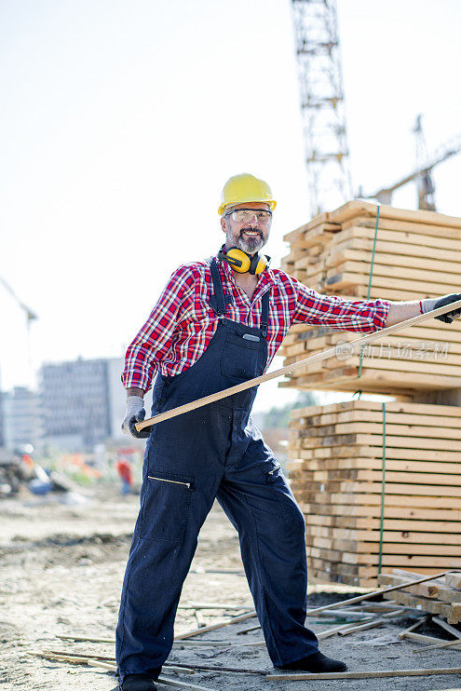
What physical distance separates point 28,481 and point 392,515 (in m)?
20.1

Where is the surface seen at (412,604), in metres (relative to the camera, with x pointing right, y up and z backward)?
(1.09, -1.55, -4.54)

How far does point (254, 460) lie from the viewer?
3703mm

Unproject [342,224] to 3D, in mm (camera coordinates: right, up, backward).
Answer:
(851, 918, -5798)

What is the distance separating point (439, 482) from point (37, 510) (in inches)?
543

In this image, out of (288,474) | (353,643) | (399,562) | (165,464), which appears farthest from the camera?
(288,474)

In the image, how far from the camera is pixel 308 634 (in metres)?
3.72

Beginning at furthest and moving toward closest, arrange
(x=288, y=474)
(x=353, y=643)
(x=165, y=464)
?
(x=288, y=474) > (x=353, y=643) > (x=165, y=464)

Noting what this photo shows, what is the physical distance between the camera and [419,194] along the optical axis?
152 ft

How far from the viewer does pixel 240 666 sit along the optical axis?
399 cm

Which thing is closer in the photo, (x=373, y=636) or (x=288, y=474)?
(x=373, y=636)

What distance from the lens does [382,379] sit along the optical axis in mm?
5415

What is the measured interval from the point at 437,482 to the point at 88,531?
9223 mm

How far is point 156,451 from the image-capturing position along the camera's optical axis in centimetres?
361

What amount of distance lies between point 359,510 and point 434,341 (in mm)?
1370

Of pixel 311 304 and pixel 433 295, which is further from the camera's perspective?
pixel 433 295

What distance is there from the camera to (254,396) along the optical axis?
12.4 feet

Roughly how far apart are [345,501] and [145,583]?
2.22 metres

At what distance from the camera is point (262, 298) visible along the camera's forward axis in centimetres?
388

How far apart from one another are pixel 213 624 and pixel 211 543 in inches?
220

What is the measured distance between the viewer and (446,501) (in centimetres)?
550

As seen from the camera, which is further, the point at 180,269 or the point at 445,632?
the point at 445,632

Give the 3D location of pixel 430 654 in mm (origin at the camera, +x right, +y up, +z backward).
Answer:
(1024, -1578, -3880)
